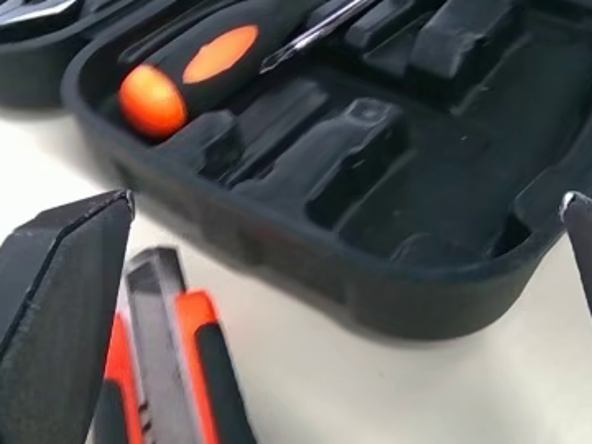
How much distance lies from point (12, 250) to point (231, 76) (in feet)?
0.40

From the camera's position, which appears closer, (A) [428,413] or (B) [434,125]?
(A) [428,413]

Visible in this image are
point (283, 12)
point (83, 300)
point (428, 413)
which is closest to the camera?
point (83, 300)

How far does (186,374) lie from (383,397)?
0.04m

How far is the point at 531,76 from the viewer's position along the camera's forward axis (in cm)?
20.0

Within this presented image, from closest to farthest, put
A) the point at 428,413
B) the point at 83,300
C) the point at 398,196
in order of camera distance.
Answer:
1. the point at 83,300
2. the point at 428,413
3. the point at 398,196

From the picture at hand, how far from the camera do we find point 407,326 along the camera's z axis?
0.463ft

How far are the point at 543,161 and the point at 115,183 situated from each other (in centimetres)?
11.7

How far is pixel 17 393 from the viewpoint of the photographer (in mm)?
64

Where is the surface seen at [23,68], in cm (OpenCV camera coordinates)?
(-7.9, -4.5, 18.7)

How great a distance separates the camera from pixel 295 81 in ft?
0.64

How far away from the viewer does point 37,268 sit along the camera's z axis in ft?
0.23

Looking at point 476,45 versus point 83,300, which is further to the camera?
point 476,45

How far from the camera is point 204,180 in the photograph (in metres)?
0.15

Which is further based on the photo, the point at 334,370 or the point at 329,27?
the point at 329,27

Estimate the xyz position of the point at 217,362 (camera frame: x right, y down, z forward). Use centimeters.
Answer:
(-1.5, 2.7, 12.8)

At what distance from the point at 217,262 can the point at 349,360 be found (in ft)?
0.14

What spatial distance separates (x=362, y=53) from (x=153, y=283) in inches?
3.99

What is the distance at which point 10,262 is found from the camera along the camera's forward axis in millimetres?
73

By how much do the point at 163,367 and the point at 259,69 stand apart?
10.0cm

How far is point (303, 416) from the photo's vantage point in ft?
0.45

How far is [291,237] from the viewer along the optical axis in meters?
0.14

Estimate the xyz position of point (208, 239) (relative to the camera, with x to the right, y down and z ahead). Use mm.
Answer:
(-22, 4, 164)
